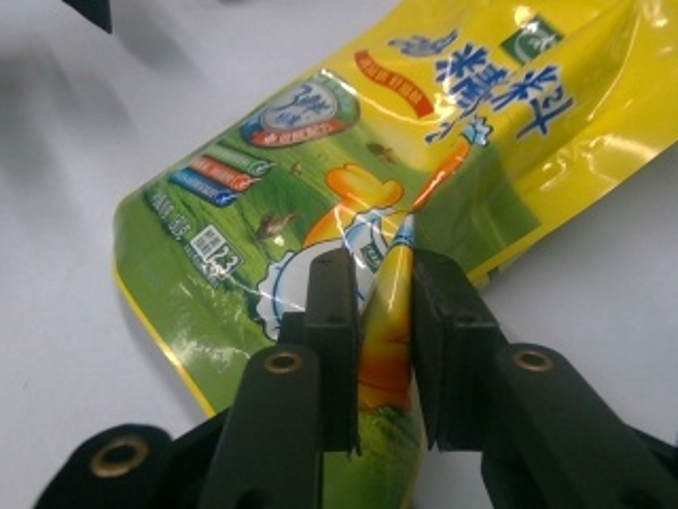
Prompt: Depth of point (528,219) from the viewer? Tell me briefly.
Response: About 4.7 inches from the camera.

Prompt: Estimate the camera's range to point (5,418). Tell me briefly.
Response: 5.3 inches or so.

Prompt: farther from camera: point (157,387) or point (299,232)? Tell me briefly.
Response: Point (157,387) is further away.

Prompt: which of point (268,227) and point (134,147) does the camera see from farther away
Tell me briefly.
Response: The more distant is point (134,147).

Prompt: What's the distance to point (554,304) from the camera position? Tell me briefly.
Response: It's 5.0 inches away.

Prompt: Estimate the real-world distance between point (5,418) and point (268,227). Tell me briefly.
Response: Straight line: 4.1 inches.

